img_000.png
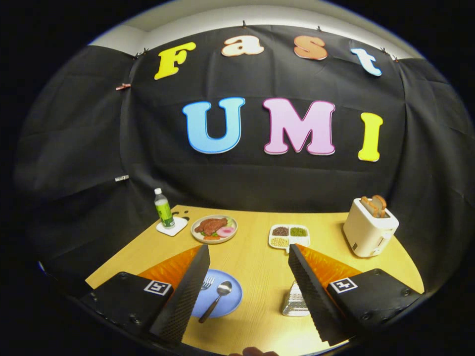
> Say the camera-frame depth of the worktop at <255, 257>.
46.8cm.
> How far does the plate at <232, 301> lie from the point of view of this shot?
28.3cm.
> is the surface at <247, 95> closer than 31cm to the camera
No.
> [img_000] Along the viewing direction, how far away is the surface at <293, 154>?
72.1cm.
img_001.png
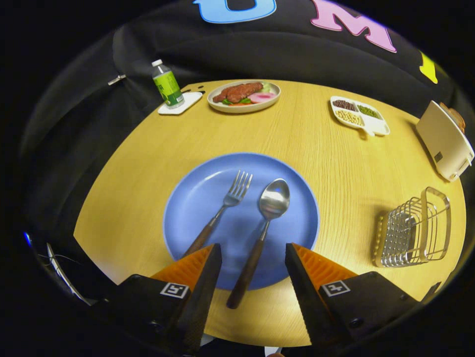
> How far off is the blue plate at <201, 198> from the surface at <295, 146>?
18.5cm.
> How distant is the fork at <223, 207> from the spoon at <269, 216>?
6.1cm.
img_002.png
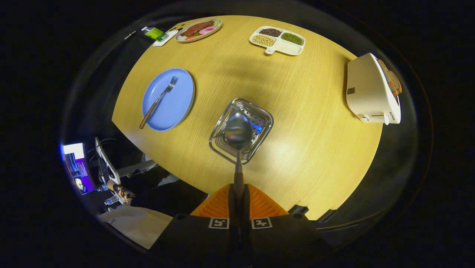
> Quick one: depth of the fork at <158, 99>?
28.3cm.
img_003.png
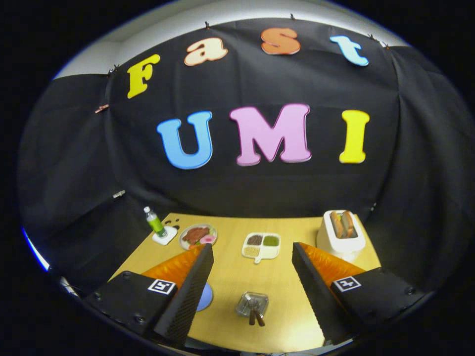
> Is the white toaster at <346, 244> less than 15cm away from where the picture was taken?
No.
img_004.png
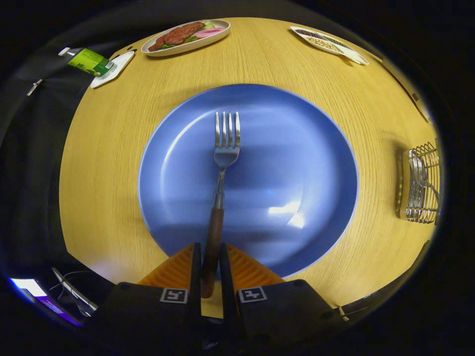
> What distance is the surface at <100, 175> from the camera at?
18.1cm.
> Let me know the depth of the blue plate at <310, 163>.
13.9cm.
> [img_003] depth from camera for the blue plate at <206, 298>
38.4cm.
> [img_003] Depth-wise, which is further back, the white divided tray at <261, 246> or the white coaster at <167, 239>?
The white coaster.
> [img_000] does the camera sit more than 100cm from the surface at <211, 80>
No.
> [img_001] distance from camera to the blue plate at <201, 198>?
22.7cm.
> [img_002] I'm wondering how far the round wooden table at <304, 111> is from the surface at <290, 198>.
26.1cm.
